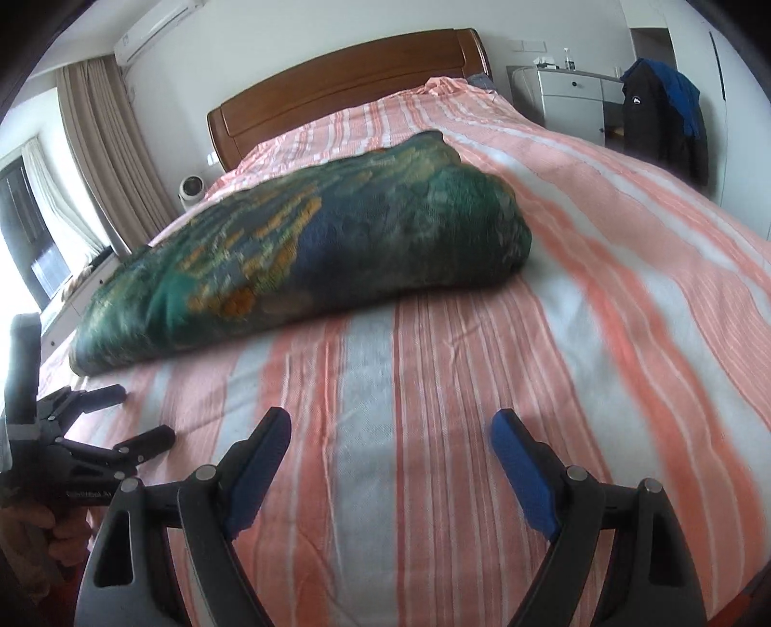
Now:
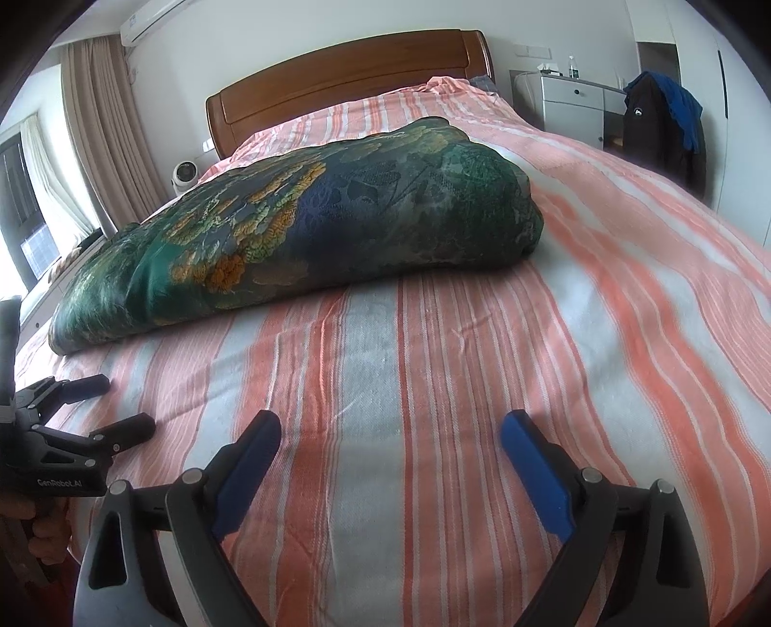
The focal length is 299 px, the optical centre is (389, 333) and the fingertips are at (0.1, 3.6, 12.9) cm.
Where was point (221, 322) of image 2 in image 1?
[235, 345]
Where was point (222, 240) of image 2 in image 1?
[232, 275]
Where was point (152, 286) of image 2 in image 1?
[171, 315]
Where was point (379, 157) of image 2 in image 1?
[370, 189]
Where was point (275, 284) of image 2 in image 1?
[283, 312]
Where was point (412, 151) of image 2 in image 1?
[401, 181]
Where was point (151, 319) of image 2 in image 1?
[171, 344]
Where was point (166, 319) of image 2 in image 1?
[184, 344]
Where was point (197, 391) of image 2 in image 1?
[215, 406]
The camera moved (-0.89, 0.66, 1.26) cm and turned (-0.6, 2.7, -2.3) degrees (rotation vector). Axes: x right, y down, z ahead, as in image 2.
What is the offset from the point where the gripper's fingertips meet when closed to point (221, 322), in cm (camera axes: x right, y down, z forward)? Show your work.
In image 1: (235, 345)
Lens distortion: too large to triangulate
Estimated depth ≈ 17.4 cm
Right of the camera ≈ -11.0 cm
Down from the camera ≈ -0.7 cm
Offset = (right, down, depth) − fingertips = (-11.0, -0.7, 17.4) − (0.1, 3.6, 12.9) = (-11.1, -4.3, 4.5) cm
Between the fingers? no
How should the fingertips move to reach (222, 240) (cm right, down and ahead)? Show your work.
In image 1: (232, 275)
Lens distortion: too large to triangulate
Estimated depth ≈ 14.5 cm
Right of the camera ≈ -9.5 cm
Down from the camera ≈ -5.2 cm
Offset = (right, down, depth) − fingertips = (-9.5, -5.2, 14.5) − (0.1, 3.6, 12.9) = (-9.6, -8.8, 1.6) cm
Between the fingers? no
